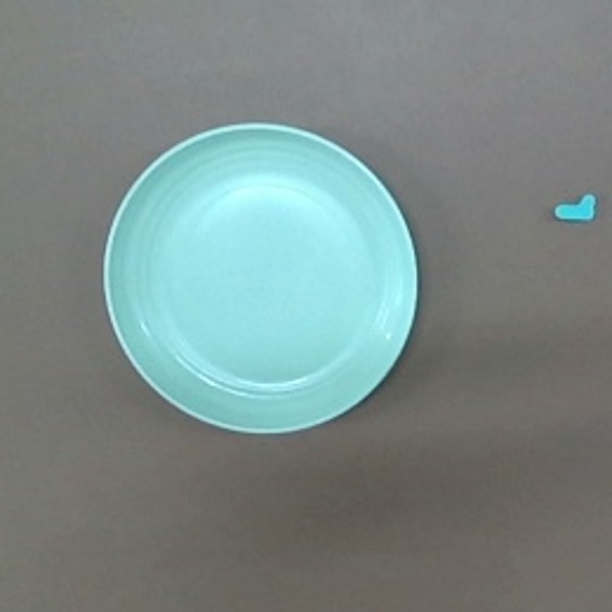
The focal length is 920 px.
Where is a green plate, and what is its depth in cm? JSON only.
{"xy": [260, 253], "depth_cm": 59.3}
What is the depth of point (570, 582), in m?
0.64
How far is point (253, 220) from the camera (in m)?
0.59
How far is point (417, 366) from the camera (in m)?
0.61
